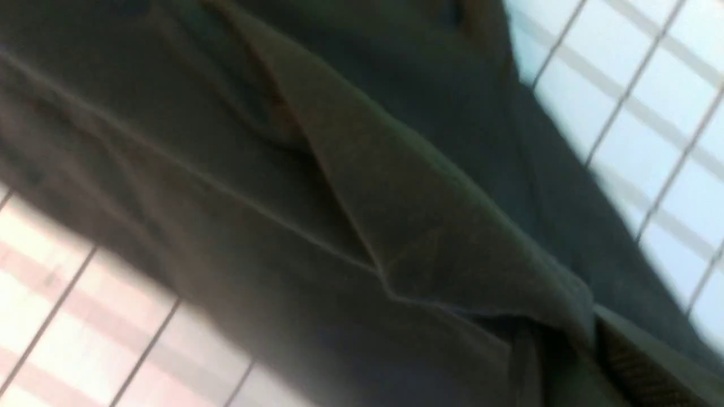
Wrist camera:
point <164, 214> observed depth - 24.8 cm
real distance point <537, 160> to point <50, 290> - 25.4 cm
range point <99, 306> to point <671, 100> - 31.8 cm
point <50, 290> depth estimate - 24.9 cm
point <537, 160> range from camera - 27.3 cm
